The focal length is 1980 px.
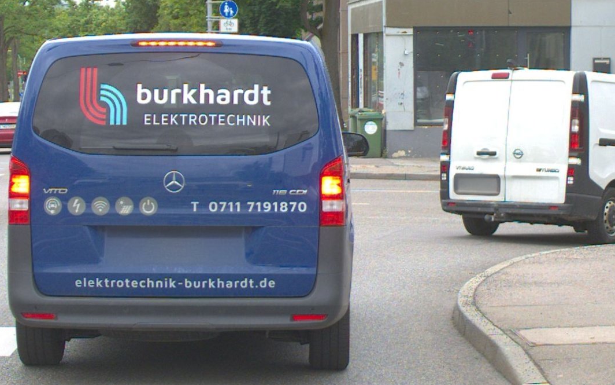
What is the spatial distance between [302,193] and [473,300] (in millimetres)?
5341

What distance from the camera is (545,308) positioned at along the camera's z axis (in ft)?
44.8

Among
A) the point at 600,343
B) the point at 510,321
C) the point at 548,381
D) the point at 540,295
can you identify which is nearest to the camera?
the point at 548,381

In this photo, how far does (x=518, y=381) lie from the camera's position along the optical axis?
11.0 metres

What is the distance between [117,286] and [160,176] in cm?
59

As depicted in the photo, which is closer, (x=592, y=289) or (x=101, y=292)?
(x=101, y=292)

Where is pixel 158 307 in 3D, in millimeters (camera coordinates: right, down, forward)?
(-748, 571, 9937)

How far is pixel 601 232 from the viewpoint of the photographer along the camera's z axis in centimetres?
2198

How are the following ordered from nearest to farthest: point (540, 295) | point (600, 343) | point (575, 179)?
point (600, 343)
point (540, 295)
point (575, 179)

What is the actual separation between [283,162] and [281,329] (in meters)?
0.83

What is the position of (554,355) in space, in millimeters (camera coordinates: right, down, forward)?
(1392, 912, 11235)

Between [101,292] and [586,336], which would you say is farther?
[586,336]

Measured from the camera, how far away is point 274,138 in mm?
10070

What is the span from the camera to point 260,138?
396 inches

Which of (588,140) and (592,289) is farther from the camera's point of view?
(588,140)

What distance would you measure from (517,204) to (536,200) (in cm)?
22

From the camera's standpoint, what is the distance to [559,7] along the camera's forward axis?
43637mm

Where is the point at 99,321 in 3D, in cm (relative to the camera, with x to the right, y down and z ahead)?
(-104, 63, 986)

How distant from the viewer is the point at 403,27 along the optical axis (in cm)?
4347

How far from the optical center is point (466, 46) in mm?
43743

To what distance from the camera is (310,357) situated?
10.1 m

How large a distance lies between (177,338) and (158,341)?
0.09 metres

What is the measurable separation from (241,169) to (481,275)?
321 inches
